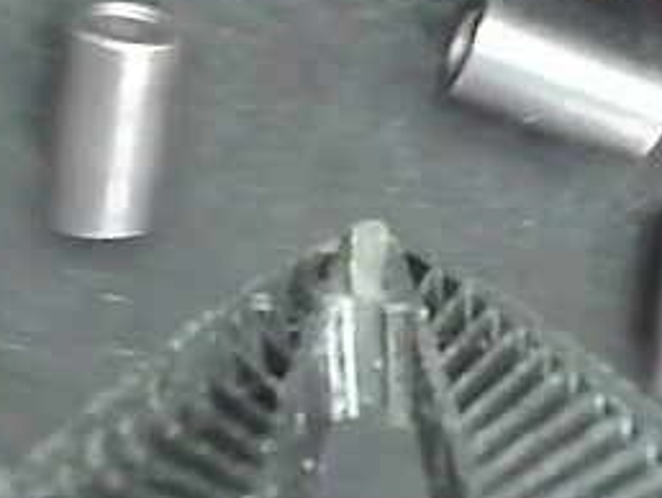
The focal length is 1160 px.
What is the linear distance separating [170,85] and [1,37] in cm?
2.7

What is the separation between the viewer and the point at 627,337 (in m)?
0.203

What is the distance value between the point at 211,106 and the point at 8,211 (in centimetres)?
3.9

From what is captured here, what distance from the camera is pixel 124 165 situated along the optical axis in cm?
18.2

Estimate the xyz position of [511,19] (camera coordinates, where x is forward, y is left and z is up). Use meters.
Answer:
(0.168, -0.026, 0.034)

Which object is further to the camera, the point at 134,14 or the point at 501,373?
the point at 134,14

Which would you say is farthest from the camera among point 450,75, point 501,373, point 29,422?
point 29,422

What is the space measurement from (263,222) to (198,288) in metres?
0.017

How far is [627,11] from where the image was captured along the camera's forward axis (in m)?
0.173

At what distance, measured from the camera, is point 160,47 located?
7.01 inches

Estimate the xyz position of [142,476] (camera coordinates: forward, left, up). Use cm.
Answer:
(9.9, 1.5, -1.8)

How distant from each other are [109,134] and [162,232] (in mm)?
24

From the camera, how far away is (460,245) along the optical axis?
19.6 cm

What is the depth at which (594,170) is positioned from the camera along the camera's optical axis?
187mm

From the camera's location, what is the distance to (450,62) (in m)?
0.177

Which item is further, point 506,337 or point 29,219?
point 29,219

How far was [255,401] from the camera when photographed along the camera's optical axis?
10.9cm

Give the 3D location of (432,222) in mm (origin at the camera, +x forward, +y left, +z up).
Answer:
(195, -17, 4)

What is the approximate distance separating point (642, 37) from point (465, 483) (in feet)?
0.332

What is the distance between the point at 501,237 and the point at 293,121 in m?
0.040

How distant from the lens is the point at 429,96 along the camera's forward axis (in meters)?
0.183

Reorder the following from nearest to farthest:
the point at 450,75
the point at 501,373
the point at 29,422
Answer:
the point at 501,373 → the point at 450,75 → the point at 29,422

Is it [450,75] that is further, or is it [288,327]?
[450,75]
